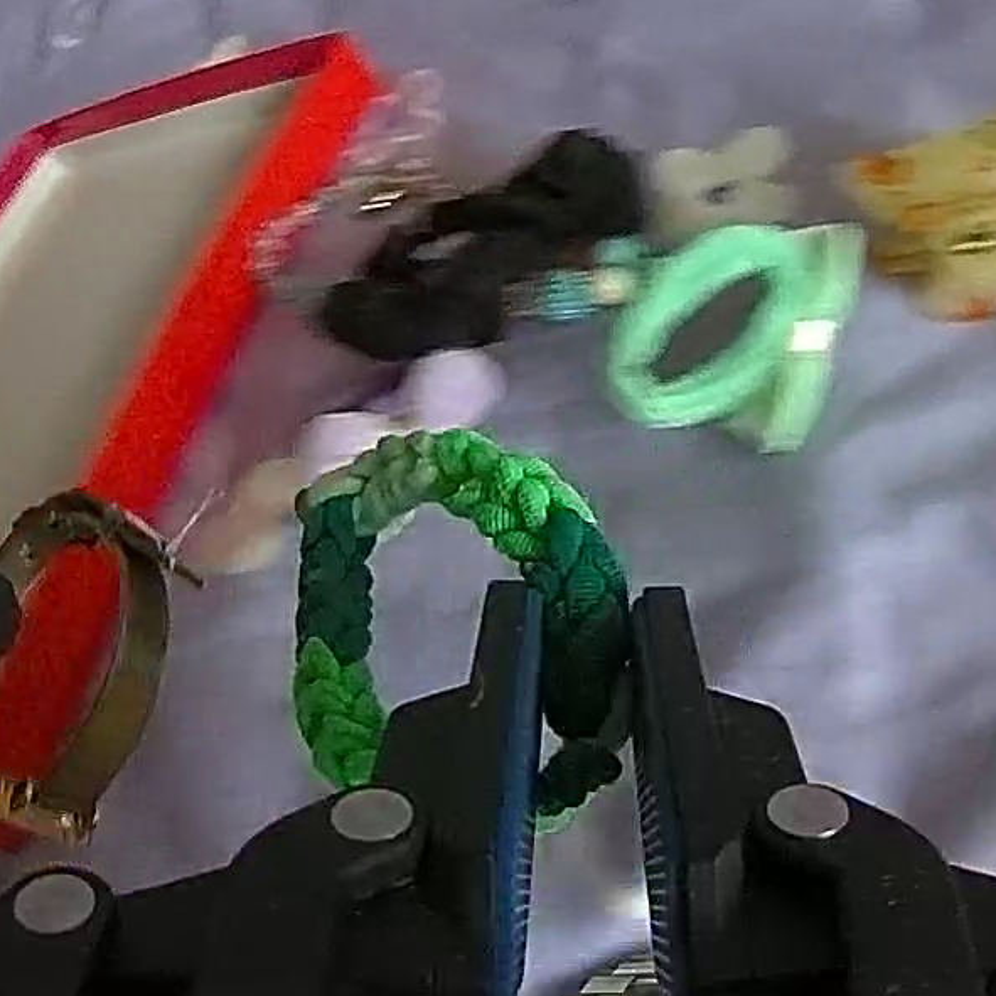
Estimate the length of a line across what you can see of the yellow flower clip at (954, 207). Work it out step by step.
Actual span ≈ 3.9 cm
Edges: (932, 134), (988, 318)
Apparent span = √((988 − 932)² + (318 − 134)²) = 192 px
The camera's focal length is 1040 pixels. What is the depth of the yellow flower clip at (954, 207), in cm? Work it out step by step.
Distance = focal length × actual span ÷ apparent span = 1040 × 3.9 ÷ 192 = 21.1 cm
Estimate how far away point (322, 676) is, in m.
0.131
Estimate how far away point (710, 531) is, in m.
0.196
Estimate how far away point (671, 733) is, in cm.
8.9
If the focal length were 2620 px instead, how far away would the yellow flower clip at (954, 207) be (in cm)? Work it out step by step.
Distance = focal length × actual span ÷ apparent span = 2620 × 3.9 ÷ 192 = 53.2 cm
